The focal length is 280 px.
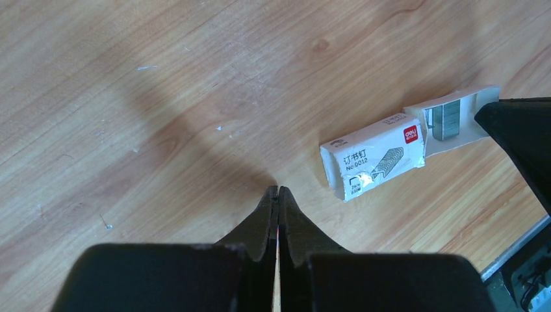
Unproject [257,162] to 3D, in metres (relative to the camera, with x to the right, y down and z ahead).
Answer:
(-0.012, 0.002, 0.146)

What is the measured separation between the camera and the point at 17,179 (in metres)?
0.112

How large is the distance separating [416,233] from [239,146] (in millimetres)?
155

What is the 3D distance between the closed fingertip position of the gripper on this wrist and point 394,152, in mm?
66

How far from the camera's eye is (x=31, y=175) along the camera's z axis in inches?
4.45

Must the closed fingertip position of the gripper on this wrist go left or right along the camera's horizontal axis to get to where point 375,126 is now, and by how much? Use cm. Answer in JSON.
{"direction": "right", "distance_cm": 5.4}

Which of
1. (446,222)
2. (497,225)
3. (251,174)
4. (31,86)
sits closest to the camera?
(31,86)

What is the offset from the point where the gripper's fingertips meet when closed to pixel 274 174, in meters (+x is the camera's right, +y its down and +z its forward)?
(-0.002, -0.009, 0.002)

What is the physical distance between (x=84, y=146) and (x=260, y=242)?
0.090m

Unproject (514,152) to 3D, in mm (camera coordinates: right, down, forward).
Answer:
(131, -3, 155)

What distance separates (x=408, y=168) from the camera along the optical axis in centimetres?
15.8

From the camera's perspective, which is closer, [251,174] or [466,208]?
[251,174]

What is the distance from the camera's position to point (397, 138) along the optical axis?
0.148 metres

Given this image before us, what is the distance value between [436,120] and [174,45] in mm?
141

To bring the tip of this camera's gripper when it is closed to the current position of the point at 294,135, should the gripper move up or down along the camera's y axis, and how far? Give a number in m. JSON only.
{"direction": "up", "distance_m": 0.030}

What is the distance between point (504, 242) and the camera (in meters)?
0.260

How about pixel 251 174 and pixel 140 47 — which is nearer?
pixel 140 47

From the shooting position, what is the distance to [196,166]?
0.136 m

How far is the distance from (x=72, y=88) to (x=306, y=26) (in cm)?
10.3

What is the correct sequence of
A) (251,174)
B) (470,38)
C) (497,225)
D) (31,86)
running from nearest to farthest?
(31,86) < (251,174) < (470,38) < (497,225)

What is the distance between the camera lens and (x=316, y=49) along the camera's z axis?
0.138 metres

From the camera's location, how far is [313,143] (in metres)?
0.154

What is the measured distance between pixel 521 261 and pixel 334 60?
283 mm

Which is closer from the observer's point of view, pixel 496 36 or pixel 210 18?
pixel 210 18

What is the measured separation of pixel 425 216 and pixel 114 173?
0.670 feet

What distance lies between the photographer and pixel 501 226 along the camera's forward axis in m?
0.249

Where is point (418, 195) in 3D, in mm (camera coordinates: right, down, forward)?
(97, 26, 198)
